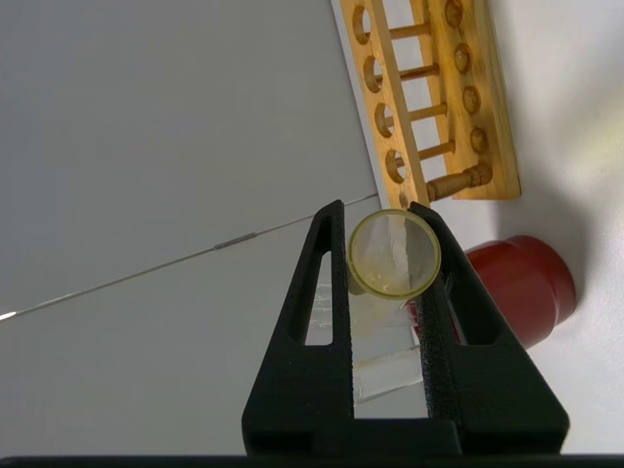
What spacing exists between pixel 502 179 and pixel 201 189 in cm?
28.3

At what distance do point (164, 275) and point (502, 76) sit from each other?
34.7 centimetres

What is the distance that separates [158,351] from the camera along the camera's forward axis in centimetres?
43.5

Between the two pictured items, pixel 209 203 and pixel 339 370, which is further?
pixel 209 203

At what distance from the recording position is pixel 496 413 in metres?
0.065

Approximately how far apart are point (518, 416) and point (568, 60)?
23.3 cm

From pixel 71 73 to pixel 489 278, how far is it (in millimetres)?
385

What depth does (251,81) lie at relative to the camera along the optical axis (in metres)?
0.432

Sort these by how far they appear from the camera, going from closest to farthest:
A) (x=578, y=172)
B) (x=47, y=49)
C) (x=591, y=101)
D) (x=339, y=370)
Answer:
(x=339, y=370) → (x=591, y=101) → (x=578, y=172) → (x=47, y=49)

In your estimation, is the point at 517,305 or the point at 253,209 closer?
the point at 517,305

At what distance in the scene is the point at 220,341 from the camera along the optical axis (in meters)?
0.454

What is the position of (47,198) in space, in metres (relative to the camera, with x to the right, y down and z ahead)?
(-0.233, -0.031, 0.387)

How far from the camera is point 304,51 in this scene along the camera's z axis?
44.6cm

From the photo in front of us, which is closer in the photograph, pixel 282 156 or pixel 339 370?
pixel 339 370

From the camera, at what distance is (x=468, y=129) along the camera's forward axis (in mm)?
296

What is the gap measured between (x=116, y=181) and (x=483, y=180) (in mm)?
325

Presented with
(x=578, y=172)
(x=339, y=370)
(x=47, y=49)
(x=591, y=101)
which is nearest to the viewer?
(x=339, y=370)

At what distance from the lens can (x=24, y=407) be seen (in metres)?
0.400

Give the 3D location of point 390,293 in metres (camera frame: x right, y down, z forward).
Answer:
(0.020, 0.015, 0.103)

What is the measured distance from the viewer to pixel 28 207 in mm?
383

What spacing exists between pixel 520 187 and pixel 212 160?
28.8cm

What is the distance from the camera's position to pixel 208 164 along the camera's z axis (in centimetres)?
42.8

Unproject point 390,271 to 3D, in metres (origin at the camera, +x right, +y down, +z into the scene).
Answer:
(0.020, 0.010, 0.106)
